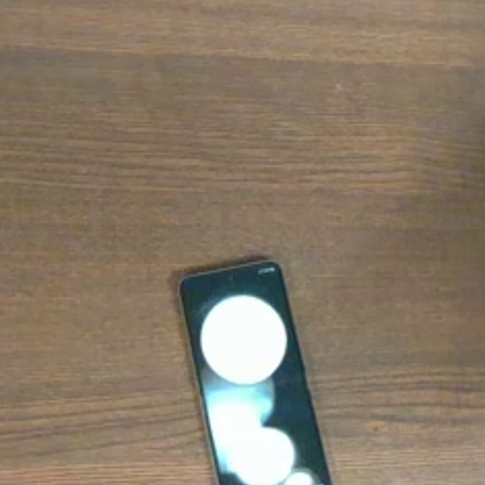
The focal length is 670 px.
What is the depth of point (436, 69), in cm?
53.7
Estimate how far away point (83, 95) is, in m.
0.476
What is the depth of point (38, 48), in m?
0.479
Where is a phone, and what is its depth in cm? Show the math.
Location: (269, 455)
Opposite edges: (202, 409), (306, 384)
Apparent size = sqrt((306 - 202)^2 + (409 - 384)^2) = 107 px
Real size: about 7.0 cm
Distance = focal length * real size / apparent size = 670 * 7.0 / 107 = 43.8 cm
